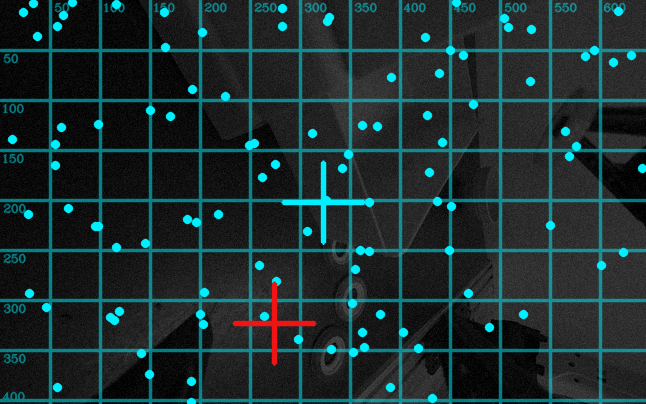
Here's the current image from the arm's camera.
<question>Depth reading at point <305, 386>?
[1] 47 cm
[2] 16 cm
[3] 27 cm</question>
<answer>3</answer>
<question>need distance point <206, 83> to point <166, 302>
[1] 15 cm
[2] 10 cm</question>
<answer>1</answer>
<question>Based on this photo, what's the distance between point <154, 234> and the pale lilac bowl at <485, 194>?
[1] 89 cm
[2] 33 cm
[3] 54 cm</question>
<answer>3</answer>
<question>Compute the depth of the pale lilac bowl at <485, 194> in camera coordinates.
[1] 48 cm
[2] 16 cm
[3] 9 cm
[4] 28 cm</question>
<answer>1</answer>
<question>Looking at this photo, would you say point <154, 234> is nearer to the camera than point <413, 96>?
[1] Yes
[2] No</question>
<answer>1</answer>
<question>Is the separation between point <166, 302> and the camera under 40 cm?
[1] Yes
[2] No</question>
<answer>1</answer>
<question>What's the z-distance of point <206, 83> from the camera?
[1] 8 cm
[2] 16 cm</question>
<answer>2</answer>
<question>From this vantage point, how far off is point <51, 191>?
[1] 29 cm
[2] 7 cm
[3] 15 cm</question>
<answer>3</answer>
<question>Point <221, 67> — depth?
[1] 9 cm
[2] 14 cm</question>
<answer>2</answer>
